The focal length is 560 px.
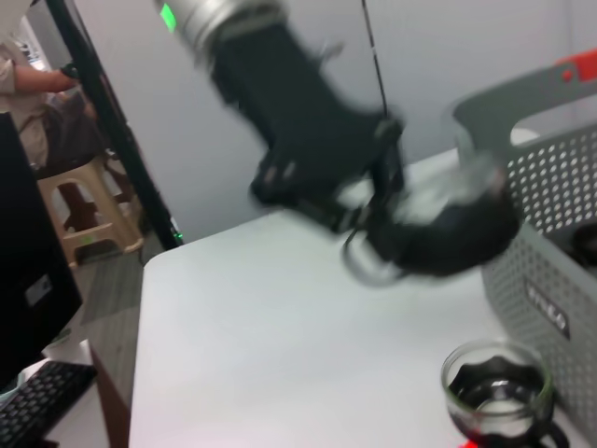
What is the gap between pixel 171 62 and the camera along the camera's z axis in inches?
31.91

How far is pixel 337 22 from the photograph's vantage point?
82.4cm

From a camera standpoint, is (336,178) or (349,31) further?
(349,31)

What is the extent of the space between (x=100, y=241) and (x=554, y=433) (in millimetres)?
2624

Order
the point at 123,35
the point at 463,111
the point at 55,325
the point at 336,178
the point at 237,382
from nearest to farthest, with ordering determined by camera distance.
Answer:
the point at 336,178
the point at 463,111
the point at 237,382
the point at 123,35
the point at 55,325

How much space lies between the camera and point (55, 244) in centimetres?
93.2

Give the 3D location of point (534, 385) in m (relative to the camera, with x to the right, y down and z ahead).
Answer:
(0.170, 0.117, 0.421)

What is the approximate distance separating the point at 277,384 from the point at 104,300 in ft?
6.228

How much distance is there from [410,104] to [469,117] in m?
0.436

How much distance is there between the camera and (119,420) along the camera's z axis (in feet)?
3.283

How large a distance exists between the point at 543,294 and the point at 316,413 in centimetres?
21.9

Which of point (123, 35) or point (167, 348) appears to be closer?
point (167, 348)

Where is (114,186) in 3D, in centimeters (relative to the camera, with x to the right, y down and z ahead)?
(-87.9, -19.3, 263.4)

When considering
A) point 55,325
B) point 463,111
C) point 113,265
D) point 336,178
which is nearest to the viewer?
point 336,178

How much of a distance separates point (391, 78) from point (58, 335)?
2.340 feet

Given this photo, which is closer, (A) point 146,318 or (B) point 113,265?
(A) point 146,318

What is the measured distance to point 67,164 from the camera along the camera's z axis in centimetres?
237.1

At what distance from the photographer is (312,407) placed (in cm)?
49.2

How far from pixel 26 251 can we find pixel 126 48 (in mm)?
344

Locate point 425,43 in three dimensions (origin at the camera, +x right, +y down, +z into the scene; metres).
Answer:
(0.182, -0.275, 0.850)

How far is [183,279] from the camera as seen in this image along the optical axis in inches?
29.07

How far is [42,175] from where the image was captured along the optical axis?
7.852ft

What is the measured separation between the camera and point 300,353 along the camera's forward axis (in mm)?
555
